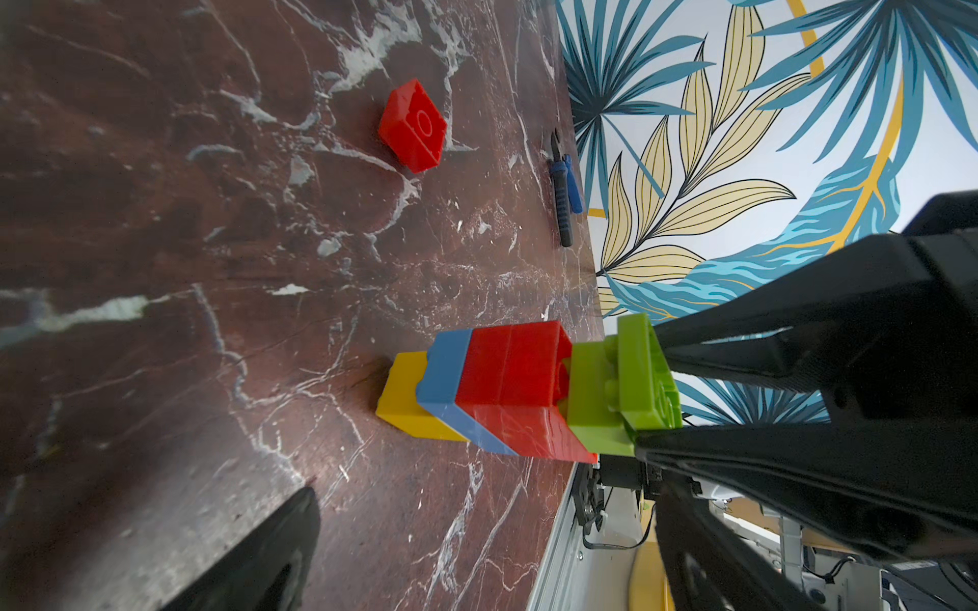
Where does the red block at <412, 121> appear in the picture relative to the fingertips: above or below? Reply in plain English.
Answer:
The red block at <412, 121> appears above the fingertips in the picture.
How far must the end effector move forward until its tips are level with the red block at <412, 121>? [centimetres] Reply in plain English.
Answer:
Ignoring sideways offset, the red block at <412, 121> is ahead of the fingertips along the gripper's axis by 15.2 cm.
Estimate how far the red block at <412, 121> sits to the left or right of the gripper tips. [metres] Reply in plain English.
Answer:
To line the gripper up with the red block at <412, 121>, it needs to move 0.042 m to the left.
